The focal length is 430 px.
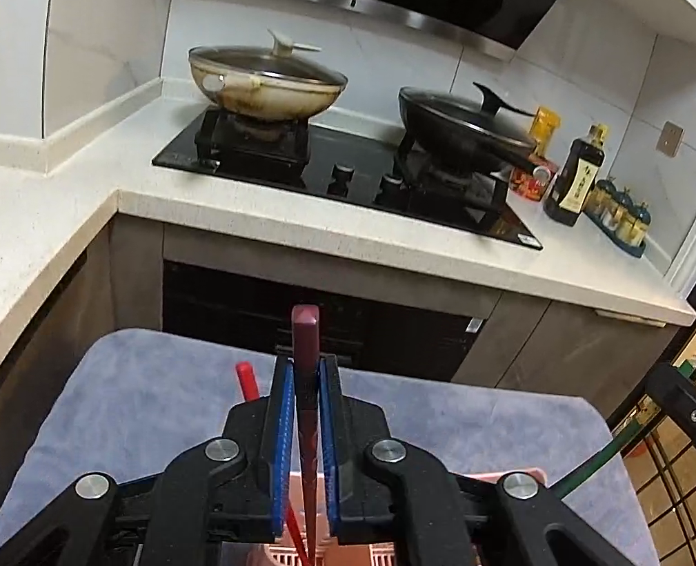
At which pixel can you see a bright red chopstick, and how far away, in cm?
(245, 379), 19.0 cm

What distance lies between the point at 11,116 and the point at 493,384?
3.493 ft

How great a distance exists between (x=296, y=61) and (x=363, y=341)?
543mm

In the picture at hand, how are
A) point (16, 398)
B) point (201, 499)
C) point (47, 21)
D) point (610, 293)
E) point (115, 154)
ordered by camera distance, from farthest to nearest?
point (610, 293) → point (115, 154) → point (47, 21) → point (16, 398) → point (201, 499)

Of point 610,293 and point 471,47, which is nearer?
point 610,293

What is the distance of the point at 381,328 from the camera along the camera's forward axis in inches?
30.14

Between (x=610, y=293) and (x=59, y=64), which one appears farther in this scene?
(x=610, y=293)

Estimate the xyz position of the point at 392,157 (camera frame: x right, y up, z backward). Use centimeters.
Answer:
(11.0, 30.1, -99.0)

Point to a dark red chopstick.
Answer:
(307, 334)

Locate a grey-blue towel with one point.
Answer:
(138, 415)

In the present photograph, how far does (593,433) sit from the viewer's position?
1.616 feet

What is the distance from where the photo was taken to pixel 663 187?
3.195ft

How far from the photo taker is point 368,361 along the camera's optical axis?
0.82 m

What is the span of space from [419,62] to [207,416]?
39.68 inches

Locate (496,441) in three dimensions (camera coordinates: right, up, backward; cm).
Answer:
(17.7, -18.5, -45.2)

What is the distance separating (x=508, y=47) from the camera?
3.055ft

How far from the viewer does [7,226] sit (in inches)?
16.06

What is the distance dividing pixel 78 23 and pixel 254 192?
424mm

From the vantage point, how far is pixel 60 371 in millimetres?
481

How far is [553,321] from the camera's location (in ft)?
2.60
